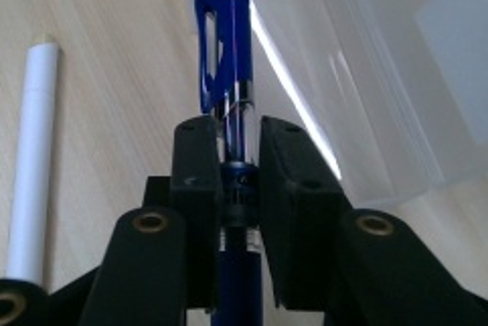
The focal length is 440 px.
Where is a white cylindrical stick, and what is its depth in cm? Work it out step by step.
Location: (27, 241)
Edge pixels: (17, 158), (49, 161)
Size in pixels = √((49 - 17)² + (161 - 158)²) = 32 px
Real size ≈ 1.2 cm
Distance from the camera = focal length × real size / size in pixels = 440 × 1.2 / 32 = 16.5 cm
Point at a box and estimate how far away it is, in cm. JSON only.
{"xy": [438, 25], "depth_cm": 15.9}
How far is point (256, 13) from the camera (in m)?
0.212
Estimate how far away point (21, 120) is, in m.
0.175
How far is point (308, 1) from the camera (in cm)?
21.6
